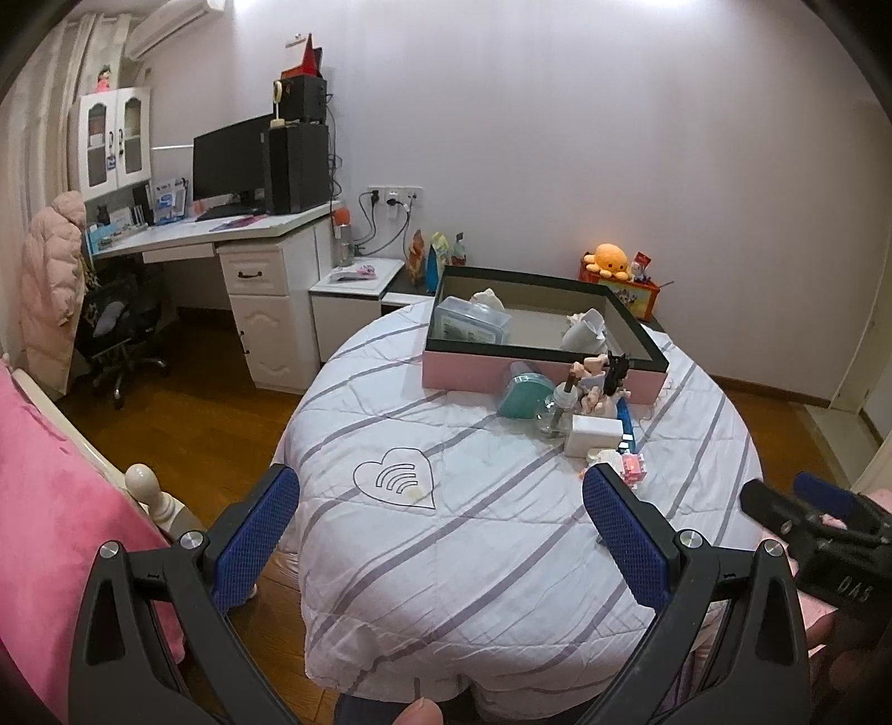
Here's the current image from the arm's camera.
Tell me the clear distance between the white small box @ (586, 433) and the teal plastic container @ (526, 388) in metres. 0.037 meters
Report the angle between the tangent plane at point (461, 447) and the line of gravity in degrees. 90°
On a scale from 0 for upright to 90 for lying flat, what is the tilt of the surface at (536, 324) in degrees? 87°
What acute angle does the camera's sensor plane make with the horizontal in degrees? 55°
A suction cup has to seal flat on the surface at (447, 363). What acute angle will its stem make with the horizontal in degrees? 4°
